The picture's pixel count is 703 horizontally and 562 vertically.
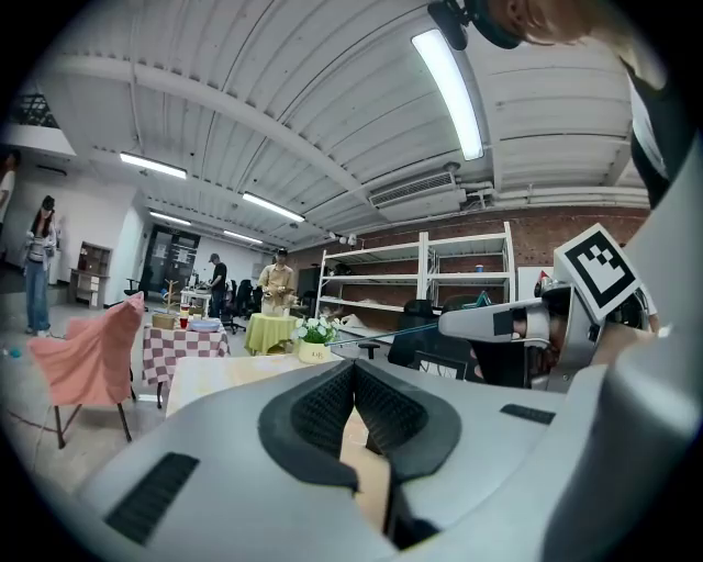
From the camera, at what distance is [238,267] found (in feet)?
16.511

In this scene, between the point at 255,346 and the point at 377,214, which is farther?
the point at 377,214

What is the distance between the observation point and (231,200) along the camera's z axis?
2884 mm

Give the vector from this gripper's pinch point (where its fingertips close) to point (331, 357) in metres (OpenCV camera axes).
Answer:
(-0.089, 0.268, 0.540)

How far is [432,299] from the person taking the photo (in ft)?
7.457

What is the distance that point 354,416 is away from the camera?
305mm

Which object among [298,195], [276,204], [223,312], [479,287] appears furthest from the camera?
[223,312]

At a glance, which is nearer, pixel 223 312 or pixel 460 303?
pixel 460 303

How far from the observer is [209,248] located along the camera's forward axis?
14.589 feet

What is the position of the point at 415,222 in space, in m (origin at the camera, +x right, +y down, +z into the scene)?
(1.123, -1.005, 2.668)

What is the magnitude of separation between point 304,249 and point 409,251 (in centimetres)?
366.1

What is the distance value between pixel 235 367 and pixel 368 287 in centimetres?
287.7

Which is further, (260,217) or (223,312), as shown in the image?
(260,217)

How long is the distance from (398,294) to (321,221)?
8.472ft

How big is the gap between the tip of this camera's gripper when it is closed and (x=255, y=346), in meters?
1.949

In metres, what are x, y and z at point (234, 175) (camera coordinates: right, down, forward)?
(-2.030, -1.845, 2.256)

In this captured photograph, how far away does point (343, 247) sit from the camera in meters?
3.731

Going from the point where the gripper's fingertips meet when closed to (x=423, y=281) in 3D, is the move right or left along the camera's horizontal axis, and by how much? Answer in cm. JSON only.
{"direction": "right", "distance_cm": 86.5}

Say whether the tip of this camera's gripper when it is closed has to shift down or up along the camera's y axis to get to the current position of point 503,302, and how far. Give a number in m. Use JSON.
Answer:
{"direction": "down", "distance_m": 0.231}

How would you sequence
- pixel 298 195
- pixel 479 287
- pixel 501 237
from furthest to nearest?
pixel 298 195
pixel 479 287
pixel 501 237

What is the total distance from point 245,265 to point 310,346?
577.2 centimetres

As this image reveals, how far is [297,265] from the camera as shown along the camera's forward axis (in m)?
5.266

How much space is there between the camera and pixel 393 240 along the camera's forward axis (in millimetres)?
3012

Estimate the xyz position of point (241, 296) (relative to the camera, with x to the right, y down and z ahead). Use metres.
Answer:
(-2.366, 0.361, 3.193)

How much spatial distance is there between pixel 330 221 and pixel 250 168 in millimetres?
2096

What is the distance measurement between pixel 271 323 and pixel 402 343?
1.427 meters

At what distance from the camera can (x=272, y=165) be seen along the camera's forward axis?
2116 millimetres
